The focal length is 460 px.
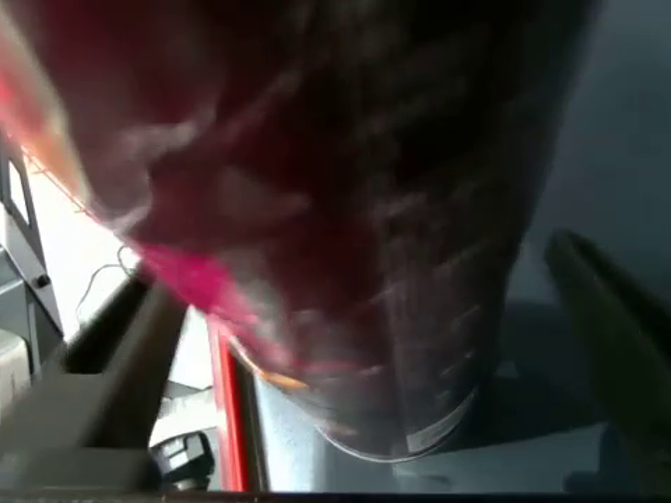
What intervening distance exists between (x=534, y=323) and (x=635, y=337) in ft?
0.32

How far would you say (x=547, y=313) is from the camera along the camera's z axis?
0.586 feet

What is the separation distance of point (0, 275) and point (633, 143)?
426 millimetres

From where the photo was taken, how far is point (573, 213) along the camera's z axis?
0.650ft

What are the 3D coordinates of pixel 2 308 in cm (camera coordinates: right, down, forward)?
(-24.6, 4.2, 34.0)

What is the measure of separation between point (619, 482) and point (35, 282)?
39.6 centimetres

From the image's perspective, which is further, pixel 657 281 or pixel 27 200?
pixel 27 200

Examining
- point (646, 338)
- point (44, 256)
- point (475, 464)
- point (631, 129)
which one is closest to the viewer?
point (646, 338)

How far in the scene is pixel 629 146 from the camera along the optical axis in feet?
0.68

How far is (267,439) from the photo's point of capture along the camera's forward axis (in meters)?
0.17

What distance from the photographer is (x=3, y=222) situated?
0.36 m

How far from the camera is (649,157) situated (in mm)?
201

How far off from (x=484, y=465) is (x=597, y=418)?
0.04 metres

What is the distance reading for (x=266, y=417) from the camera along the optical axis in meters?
0.18

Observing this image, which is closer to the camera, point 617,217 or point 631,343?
point 631,343

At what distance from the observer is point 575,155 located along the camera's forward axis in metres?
0.21

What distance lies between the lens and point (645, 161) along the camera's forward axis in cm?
20.1

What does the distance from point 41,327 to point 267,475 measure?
0.835ft

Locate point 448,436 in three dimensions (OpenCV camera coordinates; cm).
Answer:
(4.0, 6.6, 16.0)

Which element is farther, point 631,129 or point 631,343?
point 631,129

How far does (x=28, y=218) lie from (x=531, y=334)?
0.41m

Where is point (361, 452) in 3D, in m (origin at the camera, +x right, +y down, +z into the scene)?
(0.009, 0.069, 0.155)

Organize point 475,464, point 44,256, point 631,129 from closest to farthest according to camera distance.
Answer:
point 475,464, point 631,129, point 44,256
